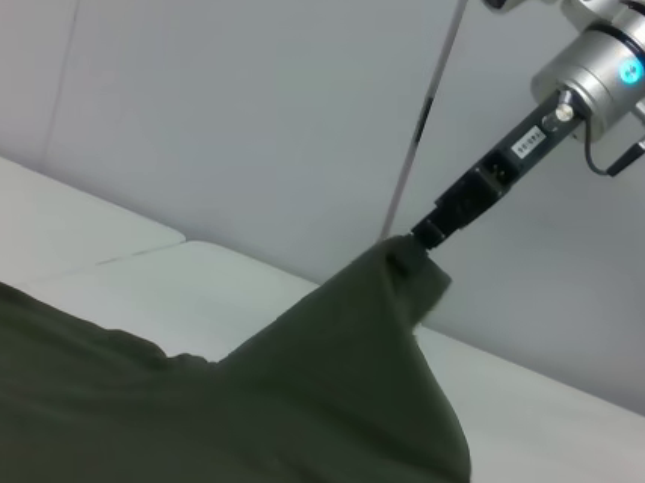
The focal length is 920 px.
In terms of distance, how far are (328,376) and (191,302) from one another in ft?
0.65

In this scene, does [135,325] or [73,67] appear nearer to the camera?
[135,325]

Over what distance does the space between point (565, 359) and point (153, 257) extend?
1.217 feet

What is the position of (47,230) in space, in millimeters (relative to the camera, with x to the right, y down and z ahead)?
(-234, -10, 772)

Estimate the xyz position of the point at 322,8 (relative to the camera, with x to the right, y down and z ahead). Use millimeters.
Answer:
(0, -210, 829)

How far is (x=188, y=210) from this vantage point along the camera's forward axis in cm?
90.7

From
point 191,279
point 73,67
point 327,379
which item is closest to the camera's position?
point 327,379

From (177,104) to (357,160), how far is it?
188 mm

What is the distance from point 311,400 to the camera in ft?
1.77

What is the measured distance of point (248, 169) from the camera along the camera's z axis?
2.885 feet

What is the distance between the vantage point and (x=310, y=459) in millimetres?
495

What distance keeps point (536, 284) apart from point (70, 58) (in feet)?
1.65

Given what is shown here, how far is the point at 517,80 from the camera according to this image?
79.0cm

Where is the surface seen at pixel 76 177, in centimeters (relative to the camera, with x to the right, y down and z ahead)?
(-25.4, -6.7, 93.8)

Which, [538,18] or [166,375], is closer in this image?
[166,375]

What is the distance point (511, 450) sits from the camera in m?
0.63

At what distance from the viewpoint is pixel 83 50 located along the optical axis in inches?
35.80

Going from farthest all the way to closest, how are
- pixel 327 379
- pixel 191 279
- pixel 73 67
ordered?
pixel 73 67 > pixel 191 279 > pixel 327 379

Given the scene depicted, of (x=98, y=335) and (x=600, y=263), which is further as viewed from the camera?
(x=600, y=263)

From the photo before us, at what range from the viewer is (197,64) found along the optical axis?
34.46 inches

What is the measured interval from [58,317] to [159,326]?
82mm

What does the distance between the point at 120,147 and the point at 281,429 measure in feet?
1.59

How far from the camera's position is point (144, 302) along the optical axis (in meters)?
0.68
